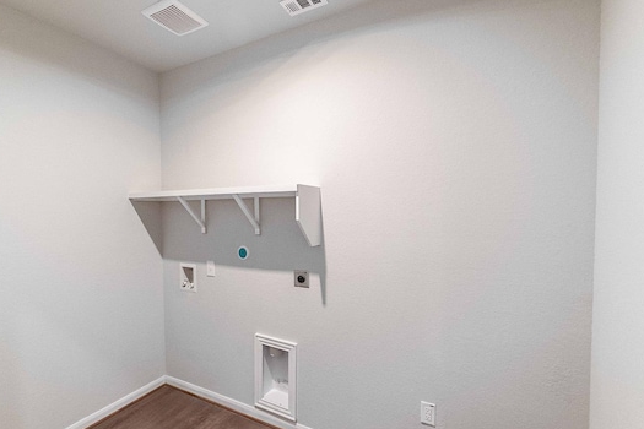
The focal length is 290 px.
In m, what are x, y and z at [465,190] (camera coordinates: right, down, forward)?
(0.69, -0.11, 1.51)

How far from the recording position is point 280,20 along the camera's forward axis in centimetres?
181

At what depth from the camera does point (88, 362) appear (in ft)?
6.13

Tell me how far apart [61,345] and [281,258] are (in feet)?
4.98

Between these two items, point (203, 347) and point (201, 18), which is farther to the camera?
point (203, 347)

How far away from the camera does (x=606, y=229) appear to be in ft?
3.94

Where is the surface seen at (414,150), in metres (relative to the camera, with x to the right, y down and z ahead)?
(0.47, -0.34, 1.60)

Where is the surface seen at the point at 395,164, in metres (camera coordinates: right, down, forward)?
(0.39, -0.27, 1.64)

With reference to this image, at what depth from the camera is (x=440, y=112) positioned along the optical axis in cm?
156

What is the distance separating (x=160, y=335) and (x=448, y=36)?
291cm

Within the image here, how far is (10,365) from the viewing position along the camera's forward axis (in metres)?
1.50

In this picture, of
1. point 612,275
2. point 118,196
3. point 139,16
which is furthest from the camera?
point 118,196

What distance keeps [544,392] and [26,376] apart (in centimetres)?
274

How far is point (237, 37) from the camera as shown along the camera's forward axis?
1.97 metres

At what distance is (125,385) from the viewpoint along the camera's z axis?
6.85 ft

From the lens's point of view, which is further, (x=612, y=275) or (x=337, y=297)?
(x=337, y=297)

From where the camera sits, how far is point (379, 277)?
1.67 meters

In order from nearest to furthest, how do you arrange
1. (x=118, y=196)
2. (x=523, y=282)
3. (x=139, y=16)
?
(x=523, y=282)
(x=139, y=16)
(x=118, y=196)

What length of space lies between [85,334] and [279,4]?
2.44 metres

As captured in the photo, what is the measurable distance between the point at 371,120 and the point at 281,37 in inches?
34.3

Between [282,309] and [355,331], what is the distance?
50cm

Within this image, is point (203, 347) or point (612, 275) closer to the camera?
point (612, 275)

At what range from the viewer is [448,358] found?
1538 millimetres
